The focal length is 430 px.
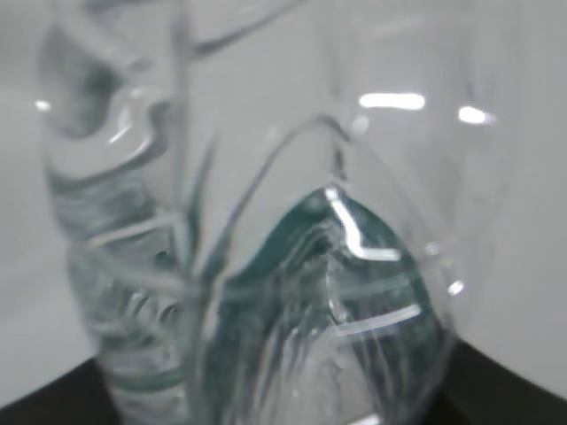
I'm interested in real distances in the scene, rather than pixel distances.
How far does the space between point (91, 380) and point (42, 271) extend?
0.530ft

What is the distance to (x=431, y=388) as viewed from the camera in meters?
0.067

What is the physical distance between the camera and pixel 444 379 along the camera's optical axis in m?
0.069

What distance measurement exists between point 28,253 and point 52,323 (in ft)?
0.138

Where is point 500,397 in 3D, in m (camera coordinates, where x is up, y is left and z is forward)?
(-0.029, -0.031, 0.063)

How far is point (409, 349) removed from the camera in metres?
0.080

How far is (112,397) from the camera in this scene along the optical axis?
0.064m

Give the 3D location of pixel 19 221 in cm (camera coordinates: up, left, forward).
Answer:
(-1.1, 11.7, 19.2)

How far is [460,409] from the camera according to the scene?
5.9cm

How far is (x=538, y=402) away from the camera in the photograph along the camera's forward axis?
0.061 metres

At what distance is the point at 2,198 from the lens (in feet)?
0.598

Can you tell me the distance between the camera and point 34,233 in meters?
0.201

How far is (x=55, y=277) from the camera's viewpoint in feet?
0.711

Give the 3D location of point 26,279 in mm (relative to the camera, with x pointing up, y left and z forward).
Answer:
(-38, 118, 199)

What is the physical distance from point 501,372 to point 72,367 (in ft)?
0.764

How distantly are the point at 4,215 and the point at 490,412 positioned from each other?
19.4 cm
